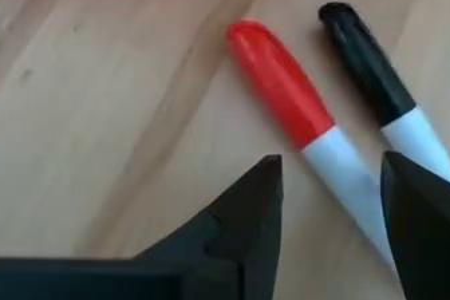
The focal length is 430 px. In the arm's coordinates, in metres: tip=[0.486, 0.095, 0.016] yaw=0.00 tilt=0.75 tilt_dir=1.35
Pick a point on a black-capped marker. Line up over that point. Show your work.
Black-capped marker: pixel (368, 72)
Where the gripper would land: (321, 172)
Offset right in the picture ≈ 0.013 m
Offset up in the picture ≈ 0.028 m
Picture right, in the arm's axes = (cos(yaw), sin(yaw)) = (cos(0.00), sin(0.00)) = (1.000, 0.000)
Picture up, in the arm's axes = (-sin(yaw), cos(yaw)) = (0.000, 1.000)
Move = offset right * picture right + offset up * picture up = 0.013 * (1.000, 0.000) + 0.028 * (0.000, 1.000) = (0.013, 0.028) m
Target = tip + move = (0.486, 0.095) + (0.013, 0.028) = (0.499, 0.123) m
Length of the move = sqrt(0.013^2 + 0.028^2) = 0.031 m
Already lined up (within 0.02 m)? 0.031 >= 0.02, so no
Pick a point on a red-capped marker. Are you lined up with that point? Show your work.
Red-capped marker: pixel (283, 83)
Where the gripper would land: (321, 172)
Offset right in the picture ≈ -0.012 m
Offset up in the picture ≈ 0.022 m
Picture right, in the arm's axes = (cos(yaw), sin(yaw)) = (cos(0.00), sin(0.00)) = (1.000, 0.000)
Picture up, in the arm's axes = (-sin(yaw), cos(yaw)) = (0.000, 1.000)
Move = offset right * picture right + offset up * picture up = -0.012 * (1.000, 0.000) + 0.022 * (0.000, 1.000) = (-0.012, 0.022) m
Target = tip + move = (0.486, 0.095) + (-0.012, 0.022) = (0.474, 0.117) m
Length of the move = sqrt((-0.012)^2 + 0.022^2) = 0.025 m
Lined up (within 0.02 m)? 0.025 >= 0.02, so no
